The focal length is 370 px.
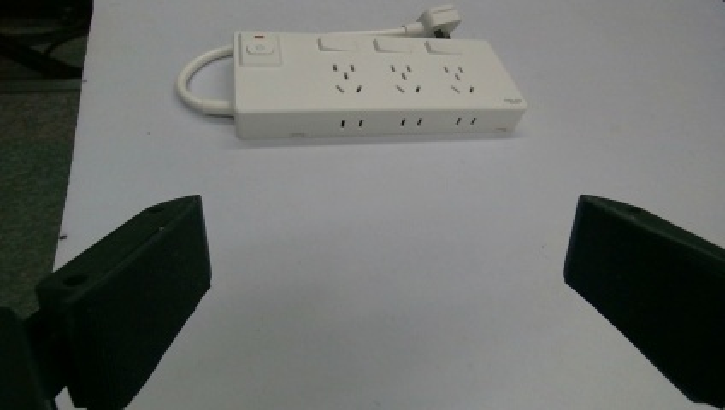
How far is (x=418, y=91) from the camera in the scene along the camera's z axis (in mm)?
271

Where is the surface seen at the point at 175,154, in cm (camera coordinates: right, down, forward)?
(-11.9, -3.2, 23.4)

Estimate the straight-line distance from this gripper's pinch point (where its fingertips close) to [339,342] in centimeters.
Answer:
10.5

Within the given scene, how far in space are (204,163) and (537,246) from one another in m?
0.221

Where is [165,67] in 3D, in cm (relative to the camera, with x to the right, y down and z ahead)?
(-14.7, -10.3, 27.4)

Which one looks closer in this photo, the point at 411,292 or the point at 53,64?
the point at 411,292

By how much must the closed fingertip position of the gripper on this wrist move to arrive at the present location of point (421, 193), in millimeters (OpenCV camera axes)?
(29, -10, 137)

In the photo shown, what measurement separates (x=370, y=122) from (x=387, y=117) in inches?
0.49

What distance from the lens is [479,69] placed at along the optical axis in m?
0.295

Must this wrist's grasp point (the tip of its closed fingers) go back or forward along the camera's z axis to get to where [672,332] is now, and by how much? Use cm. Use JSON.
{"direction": "back", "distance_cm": 4.3}

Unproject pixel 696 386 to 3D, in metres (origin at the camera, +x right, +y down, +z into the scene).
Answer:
(0.059, 0.032, 0.065)

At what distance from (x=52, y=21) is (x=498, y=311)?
1.637 metres

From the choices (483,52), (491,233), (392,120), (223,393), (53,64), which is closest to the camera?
(223,393)

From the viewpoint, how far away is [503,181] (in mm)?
266

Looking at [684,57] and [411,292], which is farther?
[684,57]

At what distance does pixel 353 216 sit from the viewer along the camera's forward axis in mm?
231

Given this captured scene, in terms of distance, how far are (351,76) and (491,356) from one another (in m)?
0.201

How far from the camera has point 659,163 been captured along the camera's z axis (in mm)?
306

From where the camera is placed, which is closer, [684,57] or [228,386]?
[228,386]

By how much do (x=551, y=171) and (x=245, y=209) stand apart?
0.222 metres

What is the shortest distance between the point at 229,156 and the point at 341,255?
0.099m

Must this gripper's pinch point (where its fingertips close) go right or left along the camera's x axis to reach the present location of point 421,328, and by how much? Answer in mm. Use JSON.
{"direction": "right", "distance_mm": 22}

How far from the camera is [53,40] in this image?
117.0 centimetres

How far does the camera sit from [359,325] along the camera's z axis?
0.639 ft

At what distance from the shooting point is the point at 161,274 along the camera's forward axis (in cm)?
7.2

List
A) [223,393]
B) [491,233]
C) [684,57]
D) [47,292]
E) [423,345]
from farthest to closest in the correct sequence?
[684,57], [491,233], [423,345], [223,393], [47,292]

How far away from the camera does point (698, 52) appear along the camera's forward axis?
42.8cm
